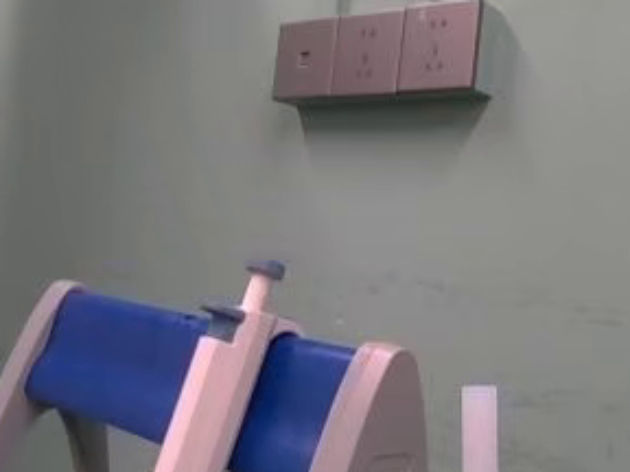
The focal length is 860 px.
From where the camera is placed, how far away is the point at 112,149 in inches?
47.21

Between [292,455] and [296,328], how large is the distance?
6.5 centimetres

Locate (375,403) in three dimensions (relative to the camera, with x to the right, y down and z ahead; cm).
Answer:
(2.5, 6.9, 35.6)

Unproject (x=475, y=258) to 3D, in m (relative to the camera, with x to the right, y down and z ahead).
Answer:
(0.149, 0.021, 0.786)

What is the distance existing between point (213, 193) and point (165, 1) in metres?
0.288

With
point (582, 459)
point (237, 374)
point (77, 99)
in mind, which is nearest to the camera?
point (237, 374)

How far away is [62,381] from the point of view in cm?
52.4

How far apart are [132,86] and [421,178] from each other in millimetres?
506

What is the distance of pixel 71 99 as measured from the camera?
1.281m

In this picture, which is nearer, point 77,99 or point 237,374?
point 237,374

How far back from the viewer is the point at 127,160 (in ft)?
3.847

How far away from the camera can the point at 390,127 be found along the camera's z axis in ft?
2.874

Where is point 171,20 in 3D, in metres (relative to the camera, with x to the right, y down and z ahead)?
(-0.181, -0.278, 1.143)

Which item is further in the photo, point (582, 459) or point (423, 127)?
point (423, 127)

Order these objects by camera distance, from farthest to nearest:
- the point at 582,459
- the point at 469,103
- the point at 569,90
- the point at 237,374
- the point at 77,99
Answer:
the point at 77,99, the point at 469,103, the point at 569,90, the point at 582,459, the point at 237,374

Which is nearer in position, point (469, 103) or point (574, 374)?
point (574, 374)

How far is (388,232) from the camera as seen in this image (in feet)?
2.822

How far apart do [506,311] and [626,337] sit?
11.6 cm

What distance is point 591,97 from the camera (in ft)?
2.379

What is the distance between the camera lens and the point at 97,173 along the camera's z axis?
121.6cm

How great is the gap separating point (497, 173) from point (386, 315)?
18.1 centimetres

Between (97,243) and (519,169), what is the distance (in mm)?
644

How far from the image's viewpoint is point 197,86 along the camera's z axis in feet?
3.578
